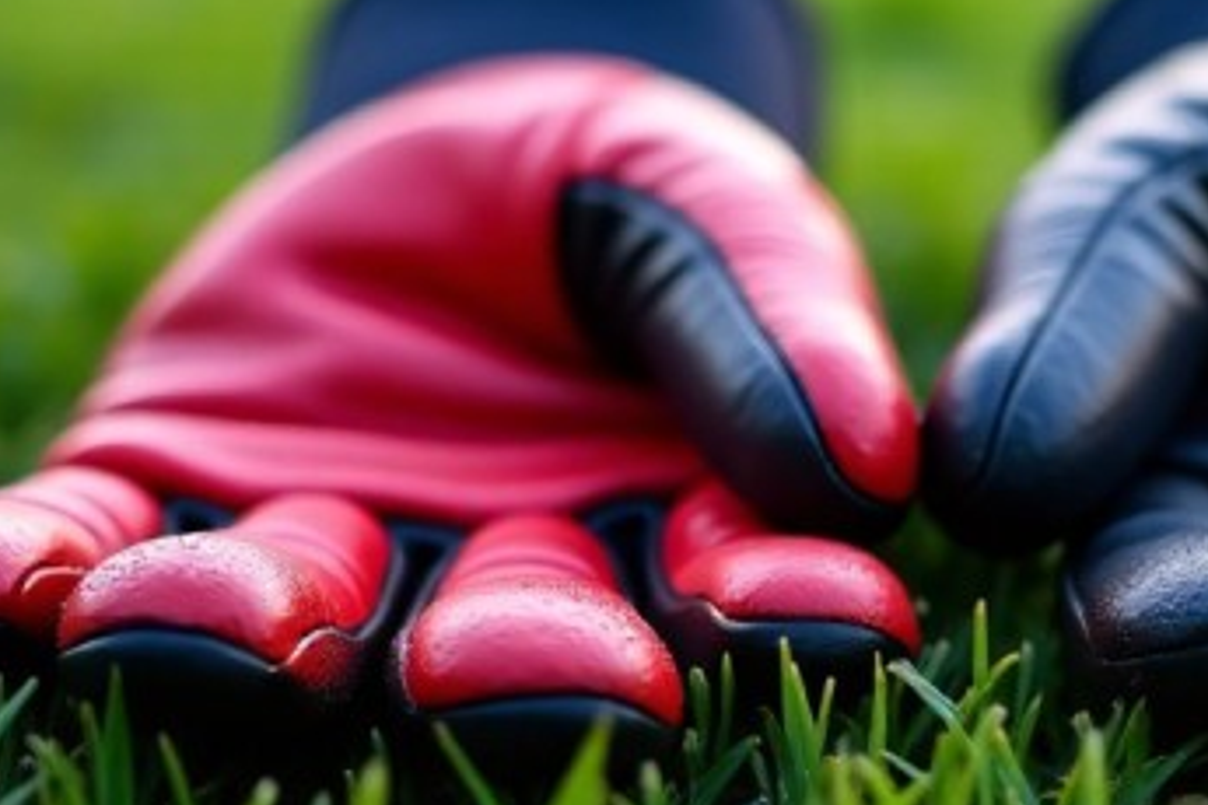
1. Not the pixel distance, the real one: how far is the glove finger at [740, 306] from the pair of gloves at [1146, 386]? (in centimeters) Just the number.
5.1
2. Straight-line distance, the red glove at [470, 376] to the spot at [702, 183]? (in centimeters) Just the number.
4.1
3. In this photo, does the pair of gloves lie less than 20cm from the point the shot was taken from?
No.
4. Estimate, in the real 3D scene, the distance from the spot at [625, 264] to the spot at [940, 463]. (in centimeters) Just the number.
5.5
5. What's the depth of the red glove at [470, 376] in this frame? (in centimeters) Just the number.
33.9
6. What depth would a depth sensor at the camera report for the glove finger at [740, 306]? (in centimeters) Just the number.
31.1
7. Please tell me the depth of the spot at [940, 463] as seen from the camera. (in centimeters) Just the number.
30.1
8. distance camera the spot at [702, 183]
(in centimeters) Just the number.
33.1
